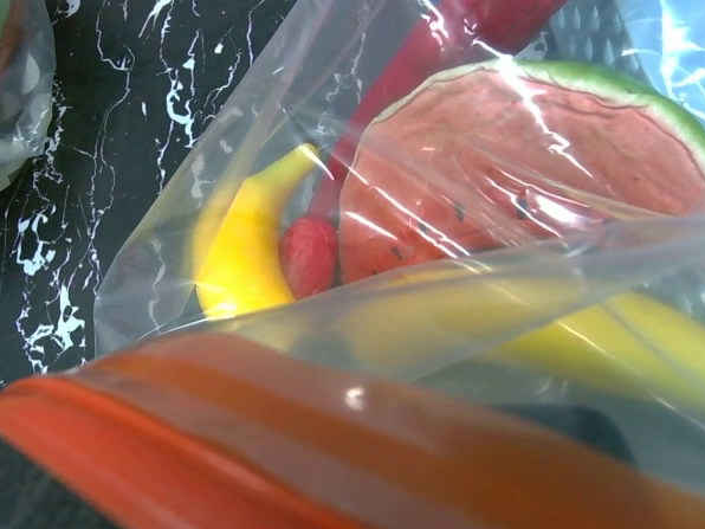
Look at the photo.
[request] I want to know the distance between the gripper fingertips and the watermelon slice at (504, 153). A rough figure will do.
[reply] Around 0.13 m to the watermelon slice at (504, 153).
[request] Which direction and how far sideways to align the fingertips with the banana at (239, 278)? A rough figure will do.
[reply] That's 0.04 m left.
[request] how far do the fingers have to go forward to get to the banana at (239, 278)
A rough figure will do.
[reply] Roughly 0.06 m ahead of the tips.
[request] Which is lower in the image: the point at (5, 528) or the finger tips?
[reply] In the image, the point at (5, 528) appears lower than the finger tips.
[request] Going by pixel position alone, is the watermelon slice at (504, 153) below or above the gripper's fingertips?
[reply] In the 2D image, the watermelon slice at (504, 153) is above the gripper's fingertips.
